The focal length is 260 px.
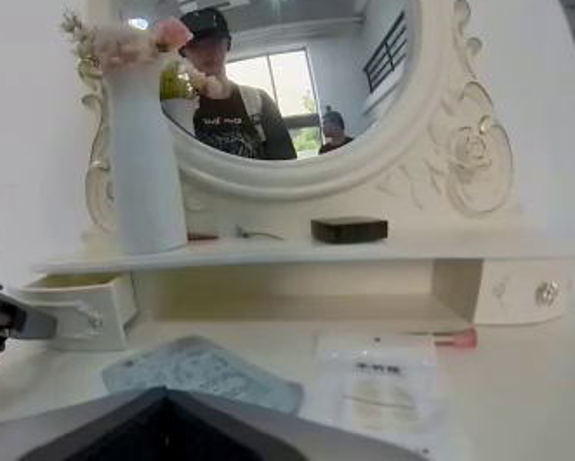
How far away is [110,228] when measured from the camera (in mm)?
347

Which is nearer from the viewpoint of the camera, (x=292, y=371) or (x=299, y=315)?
(x=292, y=371)

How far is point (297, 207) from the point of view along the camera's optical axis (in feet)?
1.201

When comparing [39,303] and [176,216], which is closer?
[39,303]

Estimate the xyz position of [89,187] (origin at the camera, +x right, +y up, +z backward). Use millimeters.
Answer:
(-307, 81, -338)

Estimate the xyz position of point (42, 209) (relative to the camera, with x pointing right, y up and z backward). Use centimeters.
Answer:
(-46.0, 5.8, -36.0)

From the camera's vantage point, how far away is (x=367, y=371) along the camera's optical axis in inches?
8.12

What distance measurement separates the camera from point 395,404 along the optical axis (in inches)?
6.68

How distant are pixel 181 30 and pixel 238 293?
351mm

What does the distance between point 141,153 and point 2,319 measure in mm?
225

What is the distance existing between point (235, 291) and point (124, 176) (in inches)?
8.80

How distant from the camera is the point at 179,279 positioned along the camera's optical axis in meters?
0.366

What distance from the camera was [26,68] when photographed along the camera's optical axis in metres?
0.317

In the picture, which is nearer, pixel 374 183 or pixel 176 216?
pixel 176 216

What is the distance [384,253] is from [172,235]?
22.8cm

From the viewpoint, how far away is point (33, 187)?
35.3cm

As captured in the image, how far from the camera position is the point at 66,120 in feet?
1.115
